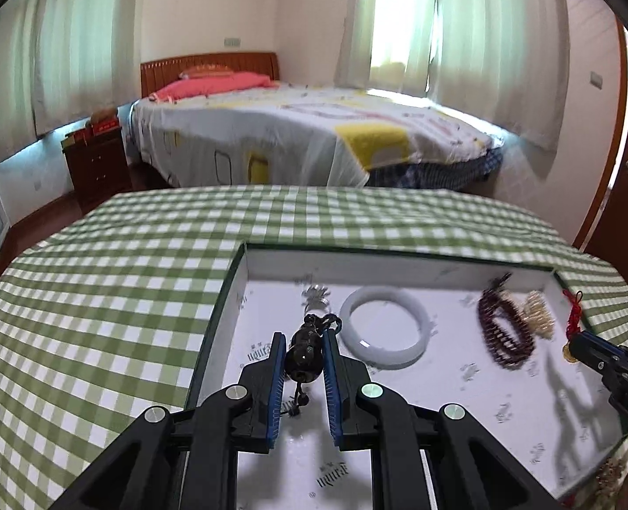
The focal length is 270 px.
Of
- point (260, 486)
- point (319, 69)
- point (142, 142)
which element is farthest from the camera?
point (319, 69)

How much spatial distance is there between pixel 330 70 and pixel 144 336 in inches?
94.56

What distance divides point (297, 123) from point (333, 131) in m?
0.086

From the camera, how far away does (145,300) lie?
194mm

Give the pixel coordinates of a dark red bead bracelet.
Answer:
(505, 331)

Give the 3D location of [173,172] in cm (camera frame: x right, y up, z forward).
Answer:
(-63.7, 38.9, 107.3)

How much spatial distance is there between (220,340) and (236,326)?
0.029m

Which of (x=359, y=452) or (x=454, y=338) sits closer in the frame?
(x=359, y=452)

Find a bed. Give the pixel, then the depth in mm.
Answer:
(301, 133), 477 mm

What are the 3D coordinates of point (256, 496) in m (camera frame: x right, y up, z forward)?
(-0.028, -0.122, 0.093)

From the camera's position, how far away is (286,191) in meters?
0.387

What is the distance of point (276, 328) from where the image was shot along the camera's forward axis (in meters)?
0.183

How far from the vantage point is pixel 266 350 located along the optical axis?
6.63 inches

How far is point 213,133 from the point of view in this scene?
0.696m

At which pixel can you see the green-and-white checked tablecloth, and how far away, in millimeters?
(103, 295), 192 millimeters

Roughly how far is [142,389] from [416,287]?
0.749 feet

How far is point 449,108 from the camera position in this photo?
134.7 centimetres

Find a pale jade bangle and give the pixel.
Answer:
(384,328)

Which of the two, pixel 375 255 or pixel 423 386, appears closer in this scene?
pixel 423 386

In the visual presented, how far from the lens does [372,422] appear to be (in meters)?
0.064

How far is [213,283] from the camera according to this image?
8.53 inches
